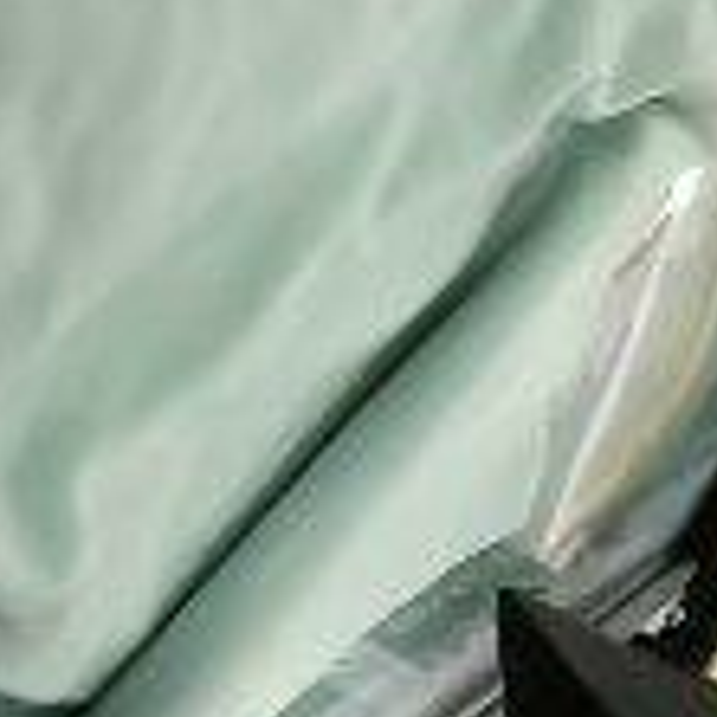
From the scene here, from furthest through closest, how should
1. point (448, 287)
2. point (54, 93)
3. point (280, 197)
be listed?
point (448, 287) > point (280, 197) > point (54, 93)

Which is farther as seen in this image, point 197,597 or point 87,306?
point 197,597

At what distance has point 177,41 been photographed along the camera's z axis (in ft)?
0.568

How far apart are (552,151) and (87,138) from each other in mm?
133

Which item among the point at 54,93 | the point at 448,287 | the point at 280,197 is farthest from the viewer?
the point at 448,287

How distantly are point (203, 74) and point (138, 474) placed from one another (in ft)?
0.216

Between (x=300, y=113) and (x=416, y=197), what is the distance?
0.047 meters

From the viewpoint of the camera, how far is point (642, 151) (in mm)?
313

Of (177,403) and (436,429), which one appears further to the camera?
(436,429)

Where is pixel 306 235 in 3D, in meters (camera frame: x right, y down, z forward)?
(-0.007, -0.018, 0.224)

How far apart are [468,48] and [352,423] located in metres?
0.077

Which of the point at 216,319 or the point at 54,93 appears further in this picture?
the point at 216,319

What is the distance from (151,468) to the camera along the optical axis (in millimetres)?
224

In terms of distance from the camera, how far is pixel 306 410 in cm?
25.9

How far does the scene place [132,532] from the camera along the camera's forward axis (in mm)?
229

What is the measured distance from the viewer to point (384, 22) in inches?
8.19

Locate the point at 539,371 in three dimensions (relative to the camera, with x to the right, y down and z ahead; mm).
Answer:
(38, 3, 335)

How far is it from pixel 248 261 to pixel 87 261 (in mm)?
36

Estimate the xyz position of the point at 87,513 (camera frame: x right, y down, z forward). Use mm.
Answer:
(-38, 22, 215)

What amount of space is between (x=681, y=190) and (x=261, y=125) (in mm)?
173

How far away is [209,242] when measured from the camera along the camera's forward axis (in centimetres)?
20.4

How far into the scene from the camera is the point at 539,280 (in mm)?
304

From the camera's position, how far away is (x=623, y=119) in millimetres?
302
